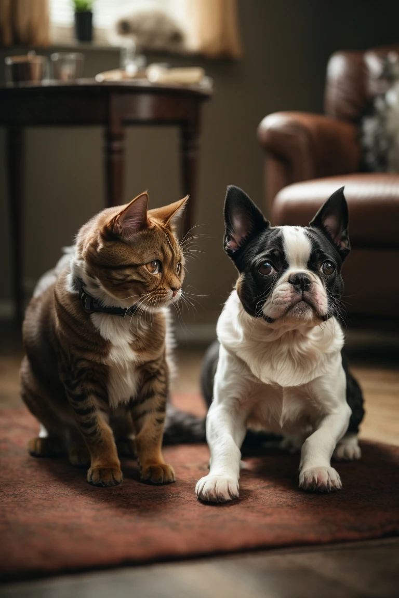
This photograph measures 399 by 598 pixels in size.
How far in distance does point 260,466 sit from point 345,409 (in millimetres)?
251

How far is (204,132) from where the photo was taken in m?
3.88

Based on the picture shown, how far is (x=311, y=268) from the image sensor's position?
1.48m

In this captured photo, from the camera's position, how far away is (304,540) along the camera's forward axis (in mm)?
1180

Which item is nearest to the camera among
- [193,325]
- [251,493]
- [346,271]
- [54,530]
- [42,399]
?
[54,530]

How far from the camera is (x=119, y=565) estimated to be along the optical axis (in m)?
1.09

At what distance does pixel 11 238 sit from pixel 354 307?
1784mm

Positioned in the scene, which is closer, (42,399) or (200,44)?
(42,399)

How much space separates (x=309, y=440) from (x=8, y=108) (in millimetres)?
1791

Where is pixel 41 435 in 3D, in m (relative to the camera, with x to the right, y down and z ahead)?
(-0.41, 0.35, 1.79)

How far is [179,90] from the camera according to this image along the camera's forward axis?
8.48 ft

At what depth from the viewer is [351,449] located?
1688mm

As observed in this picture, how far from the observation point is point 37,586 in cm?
103

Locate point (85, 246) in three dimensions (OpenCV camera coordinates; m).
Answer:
(-0.25, -0.12, 1.51)

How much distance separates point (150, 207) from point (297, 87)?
1159mm

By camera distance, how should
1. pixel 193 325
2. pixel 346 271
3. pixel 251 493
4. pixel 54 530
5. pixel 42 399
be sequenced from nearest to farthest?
pixel 54 530
pixel 251 493
pixel 42 399
pixel 346 271
pixel 193 325

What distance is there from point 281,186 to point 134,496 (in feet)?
5.67

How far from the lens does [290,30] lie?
3.94 m

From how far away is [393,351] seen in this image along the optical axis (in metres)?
2.99

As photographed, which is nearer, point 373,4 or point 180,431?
point 180,431

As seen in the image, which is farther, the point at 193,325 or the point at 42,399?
the point at 193,325

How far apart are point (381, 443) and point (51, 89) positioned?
1663 mm

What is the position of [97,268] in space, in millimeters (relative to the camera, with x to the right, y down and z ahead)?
(-219, -65, 1481)
